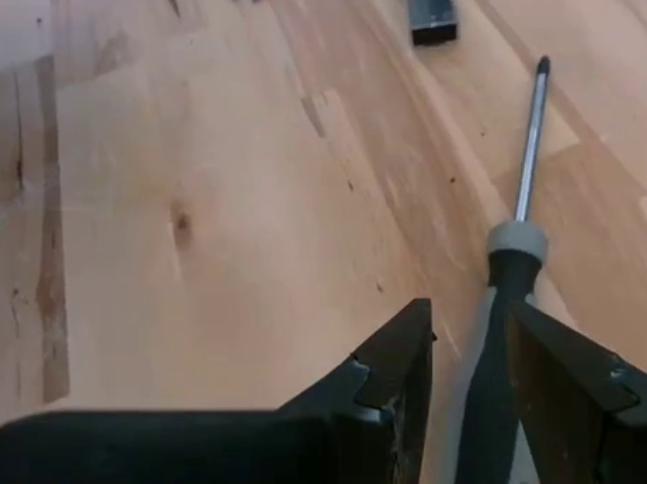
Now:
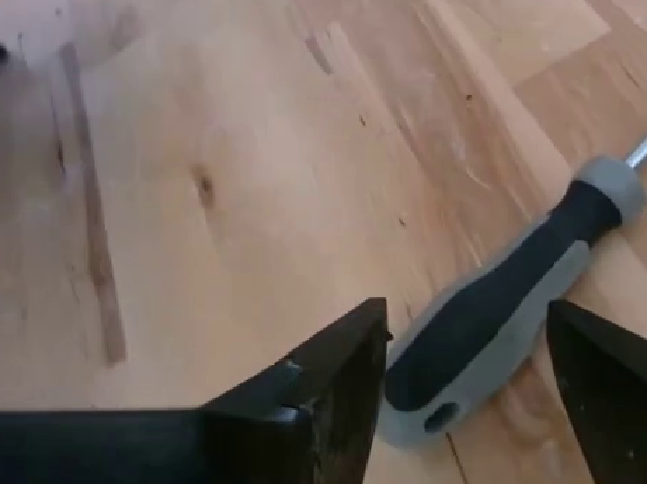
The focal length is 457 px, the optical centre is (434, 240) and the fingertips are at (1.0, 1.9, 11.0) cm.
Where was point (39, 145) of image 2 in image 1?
out of view
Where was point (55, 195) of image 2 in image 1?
[7, 210]
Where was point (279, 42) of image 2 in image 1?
[275, 98]
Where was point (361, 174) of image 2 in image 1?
[344, 236]
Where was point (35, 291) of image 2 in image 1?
out of view
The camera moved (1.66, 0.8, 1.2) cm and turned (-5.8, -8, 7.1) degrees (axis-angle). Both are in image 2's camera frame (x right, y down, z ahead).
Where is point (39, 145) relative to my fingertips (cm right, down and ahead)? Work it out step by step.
In image 1: out of view, so can't triangulate
Depth by eye: about 23.0 cm
Right of the camera: about -20.2 cm
Down from the camera: about -4.9 cm
From the fingertips = (right, down, depth) - fingertips = (-20.2, -4.9, 23.0) - (1.0, 1.9, 11.0) = (-21.2, -6.8, 12.0) cm
If I closed now, would that point be between the fingertips? no
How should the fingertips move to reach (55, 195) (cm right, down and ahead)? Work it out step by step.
In image 1: (7, 210)
Lens distortion: small
Without the rotation = (7, 210) rotated by (5.8, 8, -7.1) degrees = (108, 213)
Parallax in x = 108 - 55 = 53 px
Pixels from centre = 108 - 434 = -326 px
Depth = (focal length * move right - pixels from centre * move ahead) / parallax = (457 * 1.66 - (-326) * 1.2) / 53 = (758.62 - (-391.2)) / 53 = 1149.82 / 53 = 21.7 cm
Right of the camera: about -18.3 cm
Down from the camera: about -2.2 cm
From the fingertips = (right, down, depth) - fingertips = (-18.3, -2.2, 21.7) - (1.0, 1.9, 11.0) = (-19.3, -4.1, 10.7) cm
If I closed now, would that point be between the fingertips? no
